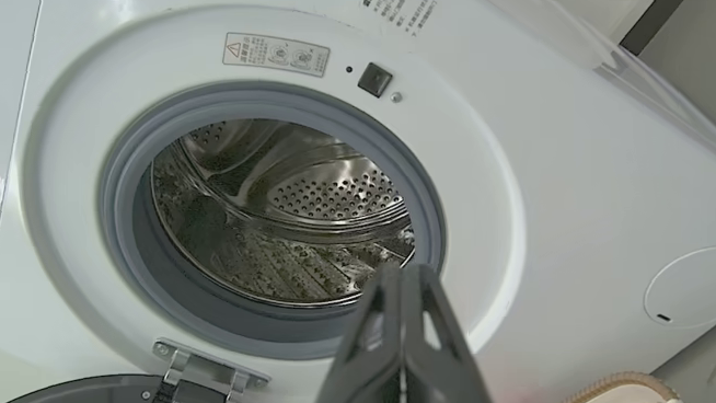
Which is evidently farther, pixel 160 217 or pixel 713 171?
pixel 160 217

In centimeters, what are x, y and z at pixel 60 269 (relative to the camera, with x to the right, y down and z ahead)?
(-31.1, 7.2, 57.9)

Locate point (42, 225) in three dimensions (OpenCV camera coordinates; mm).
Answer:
(-310, 24, 548)

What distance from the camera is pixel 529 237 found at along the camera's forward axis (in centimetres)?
49.8

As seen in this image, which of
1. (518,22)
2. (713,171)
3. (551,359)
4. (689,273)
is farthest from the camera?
(551,359)

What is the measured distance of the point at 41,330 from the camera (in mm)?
612

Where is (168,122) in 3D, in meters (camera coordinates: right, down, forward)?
(-0.162, -0.067, 0.479)

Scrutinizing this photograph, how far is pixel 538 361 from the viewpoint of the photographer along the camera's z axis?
1.949 feet

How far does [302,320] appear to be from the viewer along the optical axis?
674 millimetres

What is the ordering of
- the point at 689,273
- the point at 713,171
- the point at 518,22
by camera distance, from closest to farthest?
the point at 518,22, the point at 713,171, the point at 689,273

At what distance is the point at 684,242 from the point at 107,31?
1.737 feet

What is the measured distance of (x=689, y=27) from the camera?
2.884 feet

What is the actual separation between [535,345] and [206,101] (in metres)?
0.419

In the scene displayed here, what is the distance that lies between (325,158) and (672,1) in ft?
2.178

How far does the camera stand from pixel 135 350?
2.109 feet

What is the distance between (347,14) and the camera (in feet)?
1.319

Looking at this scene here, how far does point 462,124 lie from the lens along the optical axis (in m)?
0.460

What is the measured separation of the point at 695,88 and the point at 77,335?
2.988 feet

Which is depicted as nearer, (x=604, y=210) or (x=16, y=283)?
(x=604, y=210)

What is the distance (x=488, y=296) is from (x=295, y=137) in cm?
45.2

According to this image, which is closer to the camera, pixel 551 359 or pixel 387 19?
pixel 387 19

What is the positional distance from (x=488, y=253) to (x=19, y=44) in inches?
17.28

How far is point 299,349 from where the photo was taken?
64.2 cm
